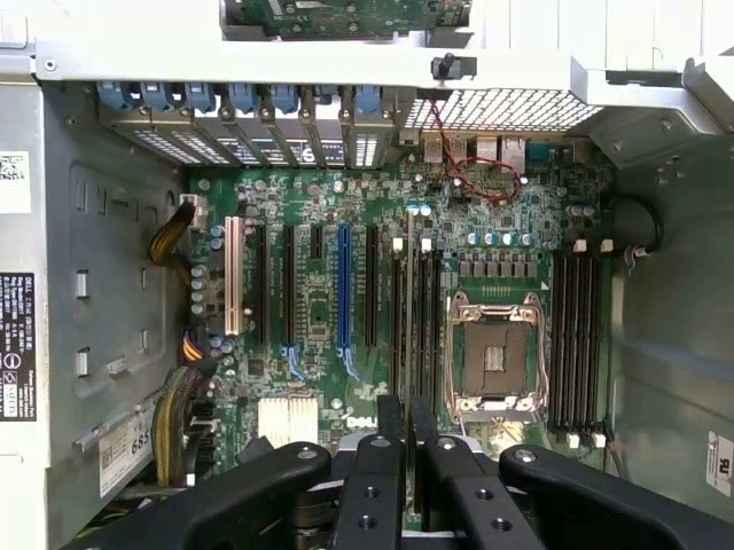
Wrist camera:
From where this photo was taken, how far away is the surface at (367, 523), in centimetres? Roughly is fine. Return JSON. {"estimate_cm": 8}
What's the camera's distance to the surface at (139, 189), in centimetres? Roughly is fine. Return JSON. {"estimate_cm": 28}
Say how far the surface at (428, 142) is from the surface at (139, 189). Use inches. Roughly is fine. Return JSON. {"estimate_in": 8}
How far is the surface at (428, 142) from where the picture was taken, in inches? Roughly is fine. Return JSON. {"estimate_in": 13}
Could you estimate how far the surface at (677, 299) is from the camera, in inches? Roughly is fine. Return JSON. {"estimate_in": 11}
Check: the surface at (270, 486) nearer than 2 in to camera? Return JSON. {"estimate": false}
